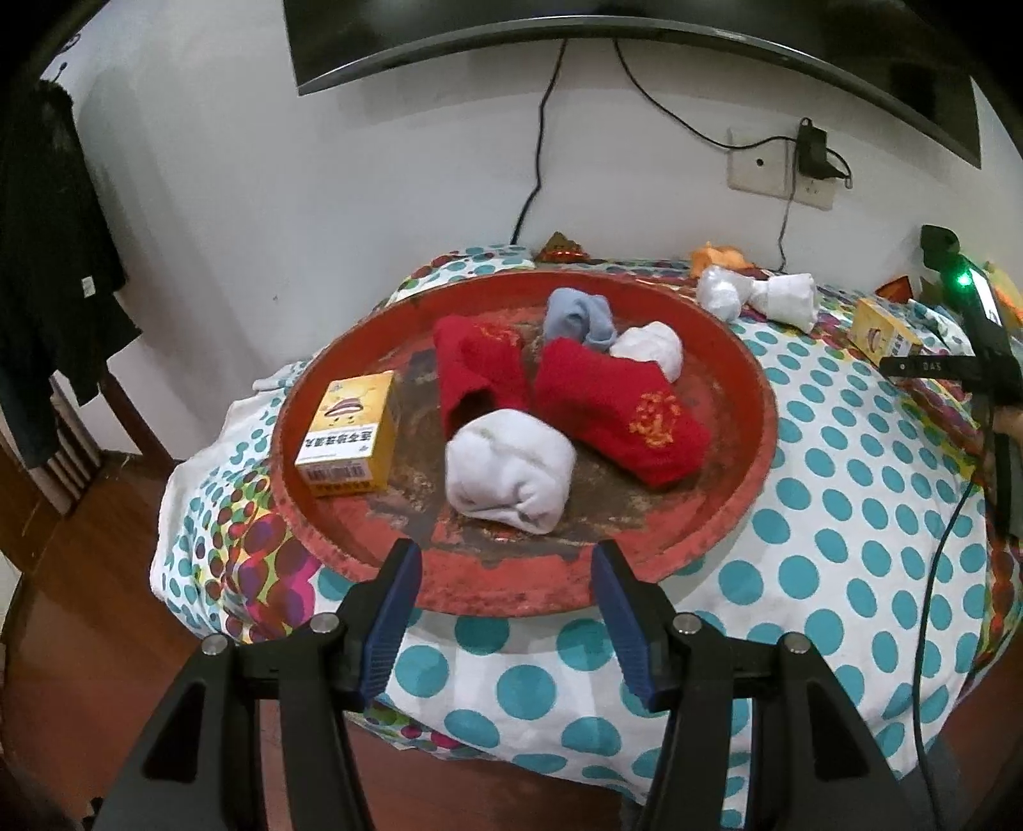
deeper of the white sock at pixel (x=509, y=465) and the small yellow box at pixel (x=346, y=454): small yellow box
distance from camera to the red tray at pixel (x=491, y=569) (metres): 0.180
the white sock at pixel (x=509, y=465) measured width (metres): 0.059
